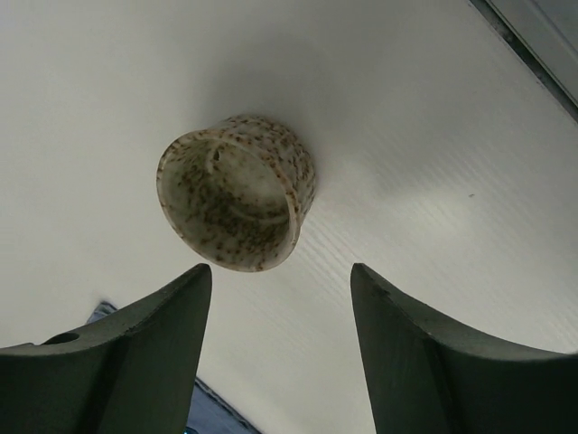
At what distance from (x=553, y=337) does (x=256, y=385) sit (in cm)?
22.5

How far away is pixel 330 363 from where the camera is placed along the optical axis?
0.837 ft

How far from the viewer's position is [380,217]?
0.585 feet

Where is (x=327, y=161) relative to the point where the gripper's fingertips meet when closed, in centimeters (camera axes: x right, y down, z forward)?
(2.2, -4.9, 2.4)

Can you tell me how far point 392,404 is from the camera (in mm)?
92

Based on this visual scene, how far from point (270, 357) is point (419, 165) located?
19.3 centimetres

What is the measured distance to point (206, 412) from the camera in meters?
0.360

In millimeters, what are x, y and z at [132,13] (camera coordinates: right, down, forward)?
(-75, -100, 168)

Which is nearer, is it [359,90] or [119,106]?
[359,90]

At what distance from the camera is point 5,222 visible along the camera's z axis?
319 millimetres

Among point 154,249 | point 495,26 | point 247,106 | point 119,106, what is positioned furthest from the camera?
point 154,249

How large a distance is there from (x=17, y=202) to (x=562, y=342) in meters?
0.394

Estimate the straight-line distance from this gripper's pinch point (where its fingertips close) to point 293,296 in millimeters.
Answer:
88

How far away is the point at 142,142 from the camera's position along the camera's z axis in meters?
0.209

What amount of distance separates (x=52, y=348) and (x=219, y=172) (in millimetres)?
139

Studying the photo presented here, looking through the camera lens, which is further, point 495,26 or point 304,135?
point 304,135

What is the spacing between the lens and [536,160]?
0.140m

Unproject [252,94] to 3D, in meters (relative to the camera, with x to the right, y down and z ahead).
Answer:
(-0.017, -0.060, 0.168)

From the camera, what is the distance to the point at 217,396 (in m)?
0.346

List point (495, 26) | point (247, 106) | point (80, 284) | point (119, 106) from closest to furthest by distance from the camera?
point (495, 26) → point (247, 106) → point (119, 106) → point (80, 284)

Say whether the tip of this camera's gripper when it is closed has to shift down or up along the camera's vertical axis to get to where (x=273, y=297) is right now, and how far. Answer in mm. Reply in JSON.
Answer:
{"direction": "down", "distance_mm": 32}

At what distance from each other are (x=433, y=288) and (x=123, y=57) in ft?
0.671

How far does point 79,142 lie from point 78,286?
0.165m

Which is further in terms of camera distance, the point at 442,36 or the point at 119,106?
the point at 119,106

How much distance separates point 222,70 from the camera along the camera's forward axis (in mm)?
167

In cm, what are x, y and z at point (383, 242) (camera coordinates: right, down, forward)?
(5.0, 1.2, 18.5)

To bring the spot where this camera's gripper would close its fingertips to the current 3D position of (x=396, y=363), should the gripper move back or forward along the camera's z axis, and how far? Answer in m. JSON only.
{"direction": "back", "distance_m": 0.060}
